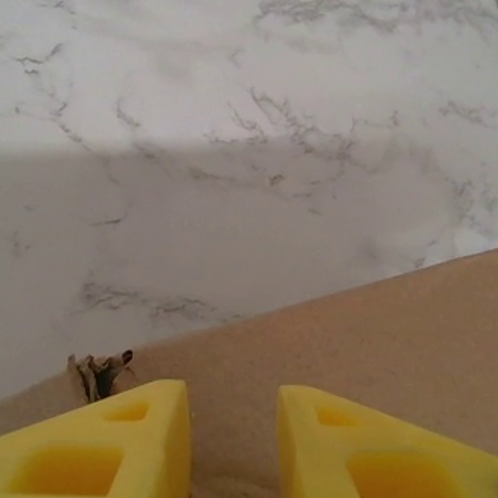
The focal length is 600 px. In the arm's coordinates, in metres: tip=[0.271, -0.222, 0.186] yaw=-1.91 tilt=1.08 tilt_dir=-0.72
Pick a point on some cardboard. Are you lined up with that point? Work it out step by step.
Cardboard: at (495, 346)
Spot straight below the gripper: (186, 424)
Gap right in the picture ≈ 0.101 m
Gap up in the picture ≈ 0.029 m
Picture right, in the arm's axes = (cos(yaw), sin(yaw)) = (cos(-1.91), sin(-1.91)) = (-0.333, -0.943)
Picture up, in the arm's axes = (-sin(yaw), cos(yaw)) = (0.943, -0.333)
Move = gap right * picture right + gap up * picture up = 0.101 * (-0.333, -0.943) + 0.029 * (0.943, -0.333) = (-0.006, -0.105) m
Goal = tip + move = (0.271, -0.222) + (-0.006, -0.105) = (0.265, -0.327) m
Distance to move = sqrt((-0.006)^2 + (-0.105)^2) = 0.105 m
Lined up (within 0.02 m)? 0.105 >= 0.02, so no
